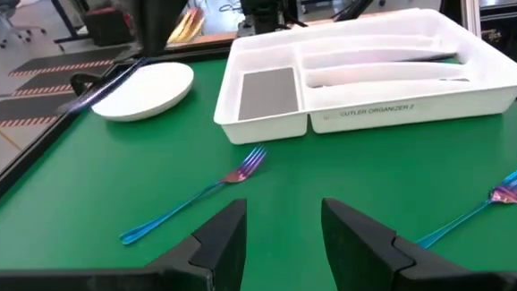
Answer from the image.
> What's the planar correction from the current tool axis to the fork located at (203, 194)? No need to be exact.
8 cm left, 10 cm down
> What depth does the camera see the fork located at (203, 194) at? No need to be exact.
~36 cm
